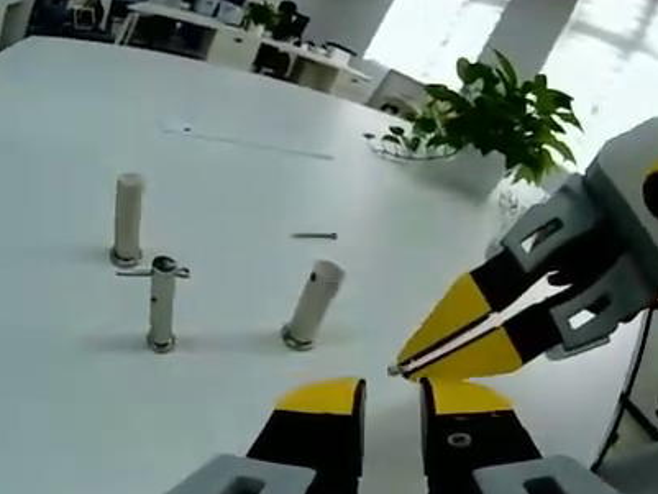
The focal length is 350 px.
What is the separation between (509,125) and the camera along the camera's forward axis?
676 millimetres

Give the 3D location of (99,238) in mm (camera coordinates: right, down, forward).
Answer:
(-182, -3, 230)

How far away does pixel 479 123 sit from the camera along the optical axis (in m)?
0.707

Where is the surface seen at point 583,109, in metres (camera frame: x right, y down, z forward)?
(1.788, -0.984, 1.852)

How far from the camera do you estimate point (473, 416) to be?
0.261ft

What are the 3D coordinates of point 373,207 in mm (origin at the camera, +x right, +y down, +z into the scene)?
(62, -55, 485)

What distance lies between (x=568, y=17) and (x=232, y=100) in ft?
9.016

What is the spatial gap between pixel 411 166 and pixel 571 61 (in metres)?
2.297

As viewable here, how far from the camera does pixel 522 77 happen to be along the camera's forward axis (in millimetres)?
2169

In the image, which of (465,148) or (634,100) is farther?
(634,100)

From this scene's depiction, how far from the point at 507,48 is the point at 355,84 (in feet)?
4.920

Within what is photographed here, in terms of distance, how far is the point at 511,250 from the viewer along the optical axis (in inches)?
5.52

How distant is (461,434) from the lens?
73 millimetres

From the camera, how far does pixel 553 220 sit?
0.464 ft

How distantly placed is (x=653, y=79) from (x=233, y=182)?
2.707m

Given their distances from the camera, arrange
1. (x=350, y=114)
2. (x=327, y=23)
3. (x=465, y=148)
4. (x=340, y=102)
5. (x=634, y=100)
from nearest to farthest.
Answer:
(x=465, y=148) < (x=350, y=114) < (x=340, y=102) < (x=634, y=100) < (x=327, y=23)

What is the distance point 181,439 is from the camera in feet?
0.488

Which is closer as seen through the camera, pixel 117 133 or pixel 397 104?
pixel 117 133

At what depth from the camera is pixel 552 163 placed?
2.501ft

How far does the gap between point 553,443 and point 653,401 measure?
237.5 cm

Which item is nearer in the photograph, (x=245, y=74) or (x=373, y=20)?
(x=245, y=74)

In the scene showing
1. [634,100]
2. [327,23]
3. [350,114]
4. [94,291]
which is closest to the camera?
[94,291]

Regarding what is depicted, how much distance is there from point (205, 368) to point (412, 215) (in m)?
0.402
